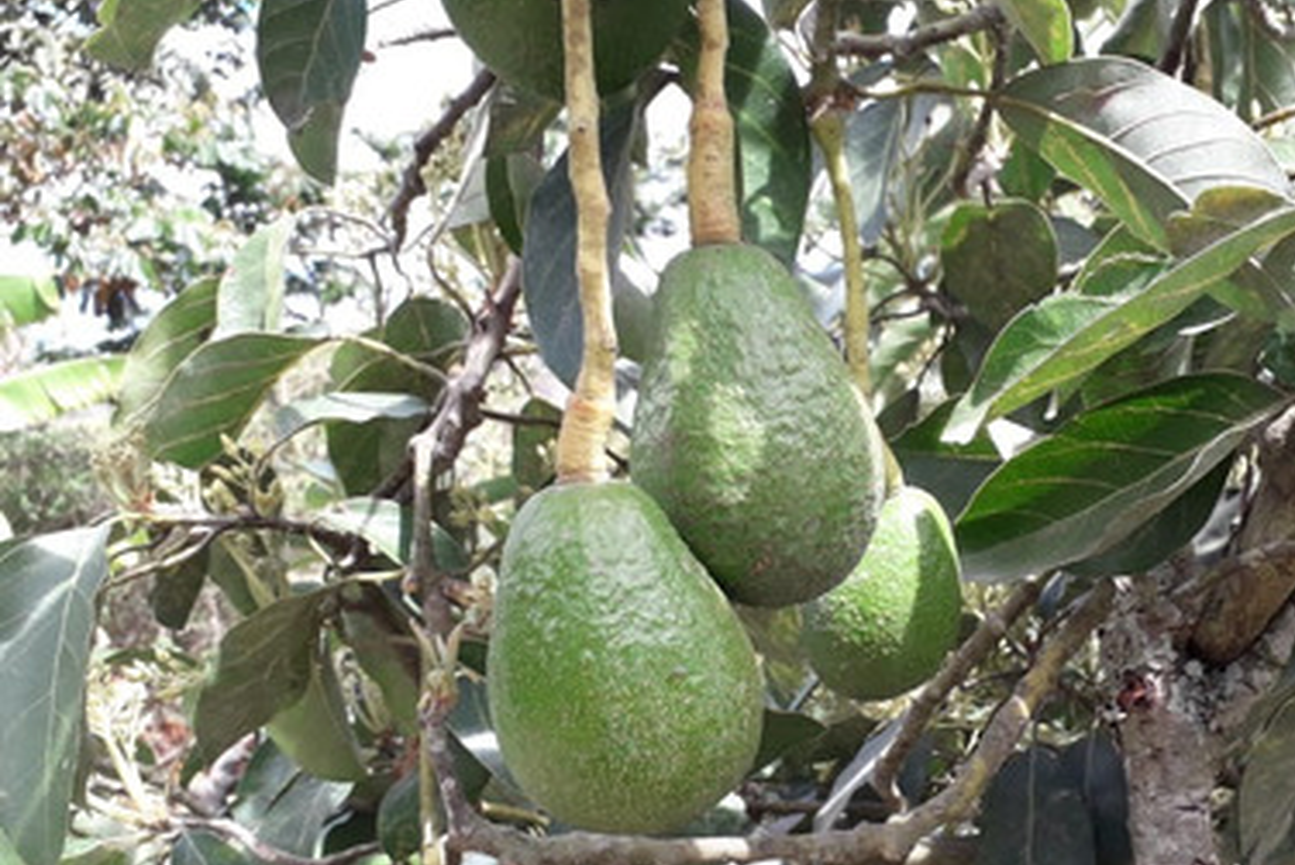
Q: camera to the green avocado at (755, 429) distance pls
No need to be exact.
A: 0.75 meters
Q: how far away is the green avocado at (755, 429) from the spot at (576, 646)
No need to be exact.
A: 0.09 meters
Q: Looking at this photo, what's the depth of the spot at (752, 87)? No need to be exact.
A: 0.86 meters
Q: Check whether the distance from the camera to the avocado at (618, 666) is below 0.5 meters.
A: no
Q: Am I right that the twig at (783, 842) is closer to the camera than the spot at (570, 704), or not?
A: no
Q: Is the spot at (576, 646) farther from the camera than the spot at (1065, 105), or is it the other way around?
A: the spot at (1065, 105)
